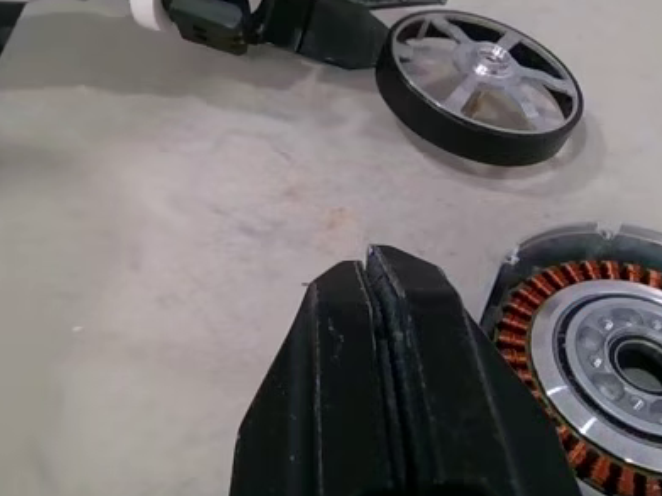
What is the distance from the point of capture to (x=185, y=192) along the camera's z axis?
0.813 feet

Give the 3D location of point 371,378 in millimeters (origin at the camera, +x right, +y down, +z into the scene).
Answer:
(4, 13, 67)

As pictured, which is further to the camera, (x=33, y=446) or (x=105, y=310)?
(x=105, y=310)

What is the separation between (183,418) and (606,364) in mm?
114

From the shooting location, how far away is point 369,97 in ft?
0.952

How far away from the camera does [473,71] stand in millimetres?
276

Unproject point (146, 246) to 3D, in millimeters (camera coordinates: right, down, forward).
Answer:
(-64, -1, 228)

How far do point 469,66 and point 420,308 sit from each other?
22.5 centimetres

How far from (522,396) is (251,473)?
2.8cm

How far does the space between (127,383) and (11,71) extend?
185mm

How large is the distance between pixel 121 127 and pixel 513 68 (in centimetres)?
16.7

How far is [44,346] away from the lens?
0.198 metres

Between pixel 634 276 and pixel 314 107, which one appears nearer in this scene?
pixel 634 276

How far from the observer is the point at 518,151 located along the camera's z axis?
10.19 inches

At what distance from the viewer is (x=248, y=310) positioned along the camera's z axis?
8.29 inches

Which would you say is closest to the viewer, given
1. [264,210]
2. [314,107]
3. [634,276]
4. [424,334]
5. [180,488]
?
[424,334]

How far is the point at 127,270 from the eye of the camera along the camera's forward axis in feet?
0.722

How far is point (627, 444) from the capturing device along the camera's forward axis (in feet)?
0.519

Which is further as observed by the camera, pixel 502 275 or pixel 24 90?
pixel 24 90

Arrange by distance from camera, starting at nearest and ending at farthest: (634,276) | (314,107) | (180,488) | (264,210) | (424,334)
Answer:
(424,334), (180,488), (634,276), (264,210), (314,107)

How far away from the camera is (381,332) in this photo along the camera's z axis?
0.076m

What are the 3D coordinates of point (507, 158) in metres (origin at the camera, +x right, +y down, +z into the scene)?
(0.069, -0.035, 0.261)

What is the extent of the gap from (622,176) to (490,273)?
8.3 cm
